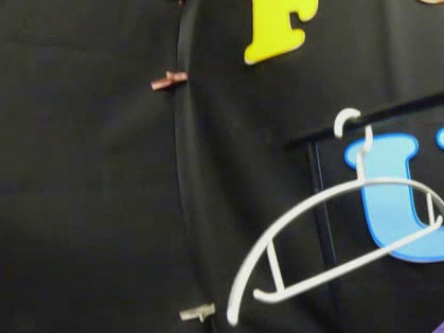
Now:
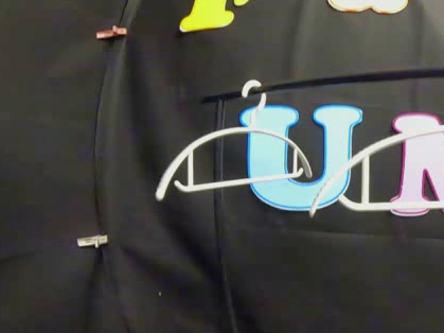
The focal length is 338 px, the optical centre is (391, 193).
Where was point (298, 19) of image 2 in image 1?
[384, 23]
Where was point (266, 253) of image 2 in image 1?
[406, 312]
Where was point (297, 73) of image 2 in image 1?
[404, 89]
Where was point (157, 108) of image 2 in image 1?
[244, 157]
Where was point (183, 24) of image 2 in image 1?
[249, 55]
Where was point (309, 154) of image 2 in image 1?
[443, 190]
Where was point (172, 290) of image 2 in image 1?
out of view
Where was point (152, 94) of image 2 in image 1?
[232, 142]
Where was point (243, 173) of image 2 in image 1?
[364, 221]
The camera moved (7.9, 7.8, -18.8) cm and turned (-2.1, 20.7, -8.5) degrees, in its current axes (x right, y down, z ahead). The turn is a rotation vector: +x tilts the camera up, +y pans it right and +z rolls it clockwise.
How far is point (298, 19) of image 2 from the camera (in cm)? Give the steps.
Match in image 1: (384, 23)
Lens distortion: too large to triangulate
Depth ≈ 82.1 cm
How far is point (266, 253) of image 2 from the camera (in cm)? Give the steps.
Match in image 1: (406, 312)
Lens distortion: too large to triangulate
Depth ≈ 91.4 cm
